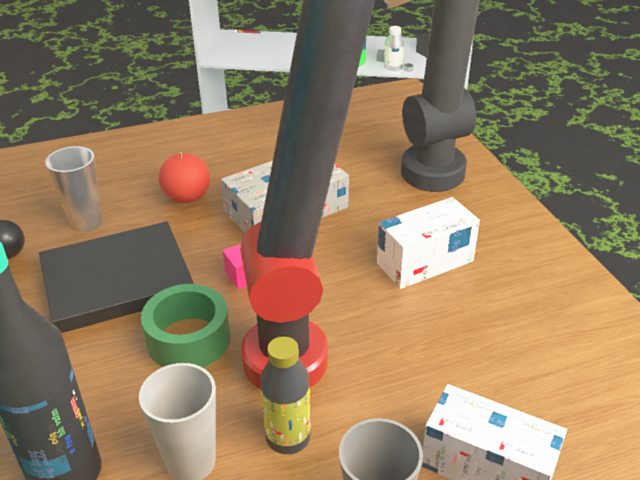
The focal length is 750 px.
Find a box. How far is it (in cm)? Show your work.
Location: (488, 440)
Edges: (427, 423), (553, 471)
Size in pixels = √((553 − 427)² + (471 − 423)²) = 135 px
Real size ≈ 12.5 cm
Distance from the camera = focal length × real size / size in pixels = 750 × 12.5 / 135 = 69.4 cm
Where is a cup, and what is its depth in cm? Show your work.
Location: (76, 186)
Edges: (66, 148), (93, 229)
Size in pixels = √((93 − 66)² + (229 − 148)²) = 85 px
Real size ≈ 12.3 cm
Distance from the camera = focal length × real size / size in pixels = 750 × 12.3 / 85 = 108.5 cm
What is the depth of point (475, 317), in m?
0.972
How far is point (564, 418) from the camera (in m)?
0.845
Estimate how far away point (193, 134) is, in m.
1.341
